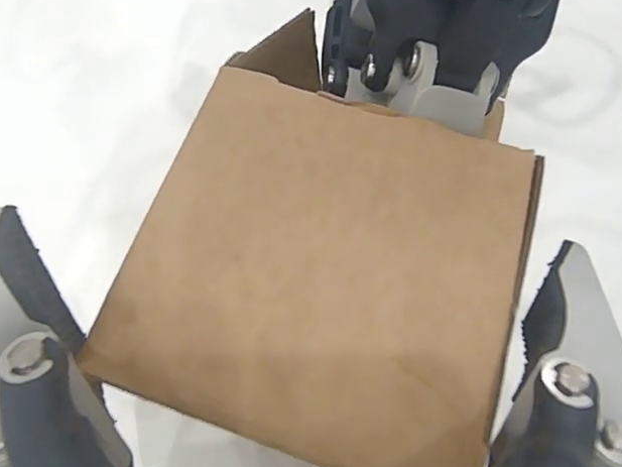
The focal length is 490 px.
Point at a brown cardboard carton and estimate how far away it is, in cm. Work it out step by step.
Location: (319, 285)
Endpoints: (150, 208), (508, 339)
Span in the image = √((508 - 150)² + (339 - 208)²) = 381 px
Actual span ≈ 8.3 cm
Depth = focal length · actual span / span in the image = 490 · 8.3 / 381 = 10.7 cm
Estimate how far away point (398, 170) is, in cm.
11.1
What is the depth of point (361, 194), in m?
0.108
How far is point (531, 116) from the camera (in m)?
0.229
